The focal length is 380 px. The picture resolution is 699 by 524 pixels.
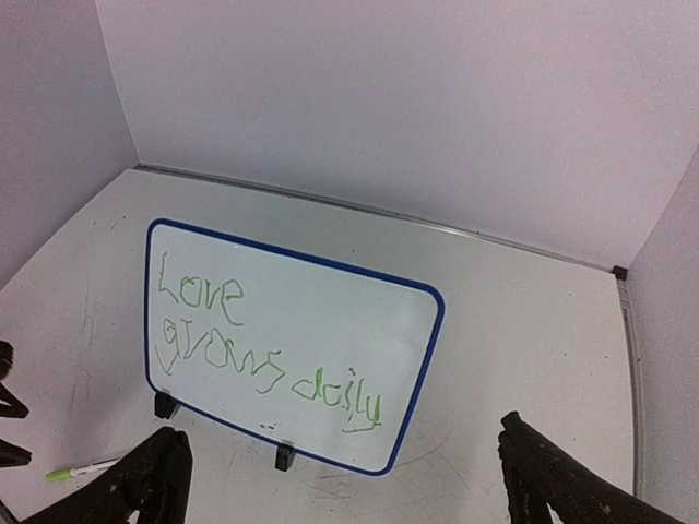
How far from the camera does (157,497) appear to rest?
7.7cm

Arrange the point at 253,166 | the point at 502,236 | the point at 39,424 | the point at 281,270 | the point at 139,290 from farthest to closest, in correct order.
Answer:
the point at 253,166, the point at 502,236, the point at 139,290, the point at 39,424, the point at 281,270

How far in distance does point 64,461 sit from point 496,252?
72.2 centimetres

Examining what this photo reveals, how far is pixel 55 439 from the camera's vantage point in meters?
0.364

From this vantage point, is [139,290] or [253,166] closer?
[139,290]

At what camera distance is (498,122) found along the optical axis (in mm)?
512

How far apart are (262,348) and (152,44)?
0.681 metres

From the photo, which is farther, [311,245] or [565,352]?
[311,245]

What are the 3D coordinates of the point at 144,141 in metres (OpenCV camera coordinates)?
(-0.507, -0.312, 0.843)

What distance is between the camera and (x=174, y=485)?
82mm

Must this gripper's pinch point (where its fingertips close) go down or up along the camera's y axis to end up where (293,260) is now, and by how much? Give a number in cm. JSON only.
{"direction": "up", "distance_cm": 5.3}

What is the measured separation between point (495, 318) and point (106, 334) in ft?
1.902

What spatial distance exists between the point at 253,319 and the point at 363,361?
108 millimetres

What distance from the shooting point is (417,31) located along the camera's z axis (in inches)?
18.14

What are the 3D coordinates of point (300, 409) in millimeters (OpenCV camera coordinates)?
(-41, 146, 353)

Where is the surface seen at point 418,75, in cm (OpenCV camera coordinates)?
(11.6, -28.0, 51.0)

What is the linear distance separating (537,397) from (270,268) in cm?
36.7

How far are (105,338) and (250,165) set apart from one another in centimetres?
46.0

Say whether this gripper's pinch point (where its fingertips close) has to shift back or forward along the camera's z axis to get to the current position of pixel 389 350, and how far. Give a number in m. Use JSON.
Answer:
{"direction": "forward", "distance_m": 0.229}

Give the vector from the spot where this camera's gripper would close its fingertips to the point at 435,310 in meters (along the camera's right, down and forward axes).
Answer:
(0.076, -0.011, 0.215)

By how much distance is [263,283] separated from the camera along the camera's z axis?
1.084 feet

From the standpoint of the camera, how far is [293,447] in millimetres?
362

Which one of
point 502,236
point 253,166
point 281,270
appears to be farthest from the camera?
point 253,166

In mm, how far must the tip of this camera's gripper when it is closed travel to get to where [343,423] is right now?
270

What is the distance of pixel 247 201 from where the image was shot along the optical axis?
708mm

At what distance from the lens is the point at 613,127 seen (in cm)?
43.0

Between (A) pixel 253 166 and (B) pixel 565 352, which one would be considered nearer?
(B) pixel 565 352
